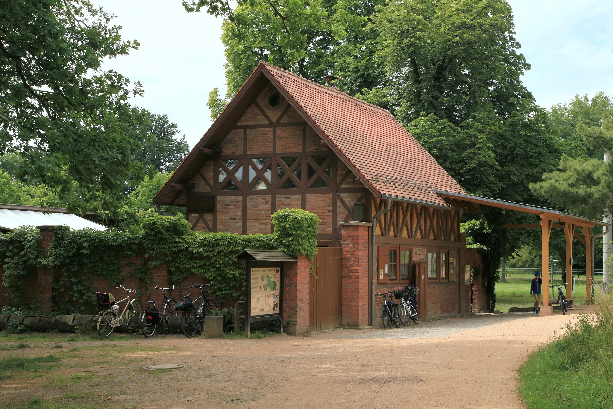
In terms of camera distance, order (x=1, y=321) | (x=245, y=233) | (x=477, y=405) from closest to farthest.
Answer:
(x=477, y=405), (x=1, y=321), (x=245, y=233)

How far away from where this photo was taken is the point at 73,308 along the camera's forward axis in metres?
17.8

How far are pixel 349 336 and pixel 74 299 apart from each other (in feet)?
24.5

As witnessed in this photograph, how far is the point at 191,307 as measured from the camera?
1579 centimetres

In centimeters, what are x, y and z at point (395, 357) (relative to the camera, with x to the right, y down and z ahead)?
(162, 277, 1206)

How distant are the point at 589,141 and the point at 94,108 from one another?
14953mm

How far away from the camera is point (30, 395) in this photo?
28.3ft

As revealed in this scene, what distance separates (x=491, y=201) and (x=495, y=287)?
101ft

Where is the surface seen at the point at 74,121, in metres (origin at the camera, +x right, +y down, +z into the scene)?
(-4.16, -1.49, 11.99)

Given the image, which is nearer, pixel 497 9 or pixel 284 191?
pixel 284 191

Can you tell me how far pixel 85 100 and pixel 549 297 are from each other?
1136 inches

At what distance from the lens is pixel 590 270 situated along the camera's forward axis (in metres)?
24.8

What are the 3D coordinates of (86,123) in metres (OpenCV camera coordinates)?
(-4.13, -1.51, 12.50)

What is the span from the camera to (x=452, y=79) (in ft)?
97.5

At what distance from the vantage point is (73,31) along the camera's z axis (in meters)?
13.0

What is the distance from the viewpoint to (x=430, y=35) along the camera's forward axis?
29297 mm

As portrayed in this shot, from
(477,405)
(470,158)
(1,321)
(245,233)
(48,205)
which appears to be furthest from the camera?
(470,158)

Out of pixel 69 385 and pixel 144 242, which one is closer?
pixel 69 385

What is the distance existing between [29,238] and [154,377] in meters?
9.74

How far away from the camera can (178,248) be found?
1684 centimetres

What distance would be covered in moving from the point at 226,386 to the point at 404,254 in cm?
1228

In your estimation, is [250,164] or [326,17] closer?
[326,17]

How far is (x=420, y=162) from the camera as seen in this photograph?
24266 millimetres
